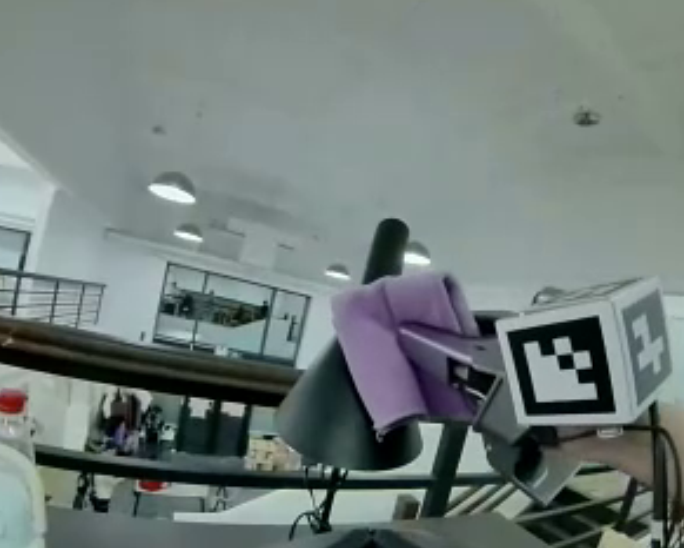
(1) how far away is the spot at pixel (71, 151) from the black lamp seen at (323, 426)
Tell me briefly.
Solution: I'd say 536 centimetres.
(2) Who's closer to the camera, the black lamp seen at (323, 426) or the spot at pixel (71, 151)? Tell me briefly.
Solution: The black lamp seen at (323, 426) is in front.
(3) Am I right that the spot at pixel (95, 146) is closer to the camera than the spot at pixel (436, 83), or not? Answer yes or no.
Solution: No
(4) Of the two, the spot at pixel (626, 142) and the spot at pixel (144, 135), which is closest to the camera? Tell me briefly.
Solution: I'd say the spot at pixel (626, 142).
(5) Can you tell how far the spot at pixel (309, 123) is from the camera? Tell me briefly.
Solution: 396 centimetres.
